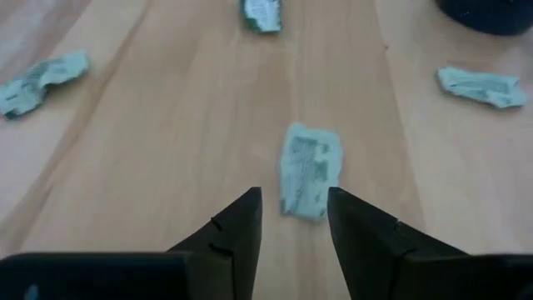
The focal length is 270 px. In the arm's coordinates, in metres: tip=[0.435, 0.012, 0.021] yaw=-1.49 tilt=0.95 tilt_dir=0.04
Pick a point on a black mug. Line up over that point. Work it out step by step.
Black mug: pixel (496, 17)
Spot straight below the gripper: (285, 220)
Gap right in the picture ≈ 0.174 m
Gap up in the picture ≈ 0.165 m
Picture right, in the arm's axes = (cos(yaw), sin(yaw)) = (cos(-1.49), sin(-1.49)) = (0.081, -0.997)
Picture up, in the arm's axes = (-sin(yaw), cos(yaw)) = (0.997, 0.081)
Move = gap right * picture right + gap up * picture up = 0.174 * (0.081, -0.997) + 0.165 * (0.997, 0.081) = (0.179, -0.160) m
Target = tip + move = (0.435, 0.012) + (0.179, -0.160) = (0.614, -0.148) m
Distance to move = sqrt(0.179^2 + (-0.160)^2) = 0.240 m
Lined up to begin with (within 0.02 m)? 0.240 >= 0.02, so no
